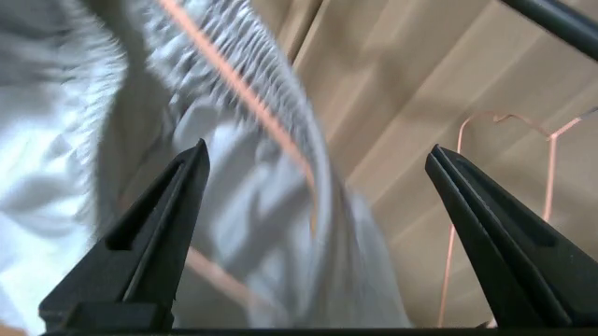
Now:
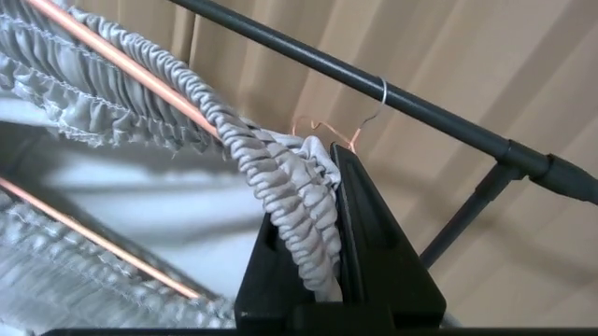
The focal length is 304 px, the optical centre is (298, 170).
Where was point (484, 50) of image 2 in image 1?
out of view
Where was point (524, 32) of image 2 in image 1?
out of view
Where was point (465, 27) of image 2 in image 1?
out of view
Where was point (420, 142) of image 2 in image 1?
[581, 153]
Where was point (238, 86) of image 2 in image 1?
[372, 41]
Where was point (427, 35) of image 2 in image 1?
out of view
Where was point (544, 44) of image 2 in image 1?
out of view
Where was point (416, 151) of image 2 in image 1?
[571, 162]
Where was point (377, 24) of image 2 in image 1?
out of view
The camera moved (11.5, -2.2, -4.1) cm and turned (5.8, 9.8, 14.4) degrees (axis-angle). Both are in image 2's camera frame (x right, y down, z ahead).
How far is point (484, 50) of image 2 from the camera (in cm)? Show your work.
In image 1: out of view, so can't triangulate
Estimated depth ≈ 45.9 cm
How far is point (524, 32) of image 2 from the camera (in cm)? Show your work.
In image 1: out of view, so can't triangulate
Estimated depth ≈ 42.9 cm
